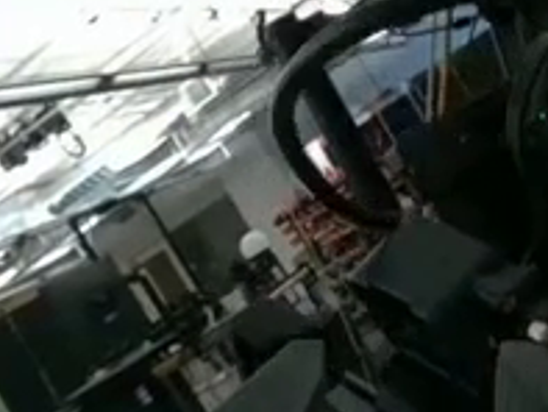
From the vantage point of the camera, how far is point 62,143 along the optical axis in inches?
208.64

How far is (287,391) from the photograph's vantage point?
9.2 centimetres

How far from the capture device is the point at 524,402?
3.59 inches

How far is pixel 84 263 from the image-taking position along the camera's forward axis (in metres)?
5.07

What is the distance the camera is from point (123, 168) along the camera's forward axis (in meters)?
5.47

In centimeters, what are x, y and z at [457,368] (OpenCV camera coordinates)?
(5.6, 5.0, 27.2)

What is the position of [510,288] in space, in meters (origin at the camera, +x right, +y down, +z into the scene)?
(0.076, 0.026, 0.283)

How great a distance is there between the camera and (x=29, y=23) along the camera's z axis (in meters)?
4.73

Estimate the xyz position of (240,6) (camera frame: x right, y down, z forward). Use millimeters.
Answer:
(-187, -1166, 5328)

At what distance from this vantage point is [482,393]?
0.884 ft

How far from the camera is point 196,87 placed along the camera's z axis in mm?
5455

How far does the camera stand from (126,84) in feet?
17.13
